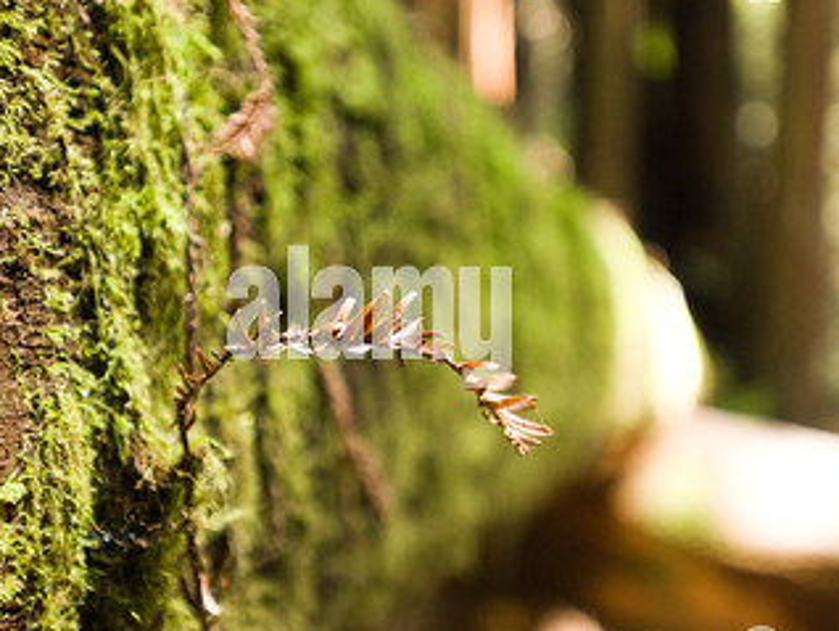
> Depth of the spot at pixel 93,135 from the viewer?
0.226 m
> Can you tell if the small sprig with leaves at 373,341 is more than 0.28 m away from the camera? (Y/N)
N
> Which is further off, the spot at pixel 220,238 or the spot at pixel 88,220?
the spot at pixel 220,238
> Kindly provide the distance between the spot at pixel 93,135 and the small sprig with leaves at 373,341.
0.080 m
> Compute the norm of the vector from the spot at pixel 170,59 to the spot at pixel 88,220.
0.048 m
